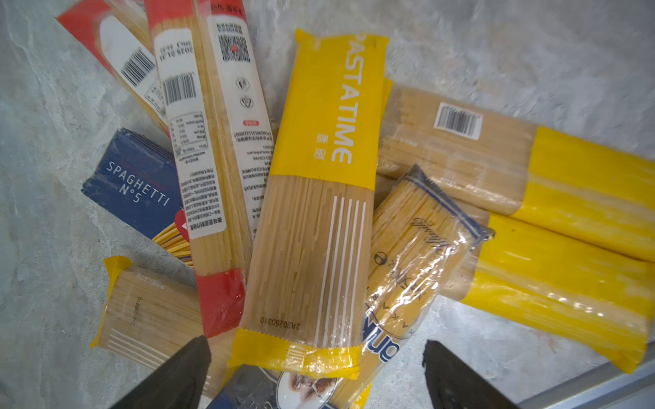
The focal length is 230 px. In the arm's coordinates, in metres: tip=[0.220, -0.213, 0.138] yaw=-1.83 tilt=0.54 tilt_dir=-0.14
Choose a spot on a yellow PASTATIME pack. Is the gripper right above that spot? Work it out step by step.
Yellow PASTATIME pack: at (326, 148)
Spot straight below the gripper: (325, 299)
Gap right in the image ~ 0.000 m
Gap up in the image ~ 0.102 m
Image right, in the arm's axes = (cos(yaw), sin(yaw)) = (cos(-1.83), sin(-1.83)) = (-0.256, -0.967)
Image up, in the arm's axes = (-sin(yaw), cos(yaw)) = (0.967, -0.256)
Move = gap right * image right + gap up * image up = 0.000 * (-0.256, -0.967) + 0.102 * (0.967, -0.256) = (0.099, -0.026) m
New position = tip + move = (0.220, -0.213) + (0.099, -0.026) = (0.319, -0.239) m
Distance to move = sqrt(0.099**2 + (-0.026)**2) = 0.102 m
Lined up (within 0.02 m)? 0.102 >= 0.02, so no
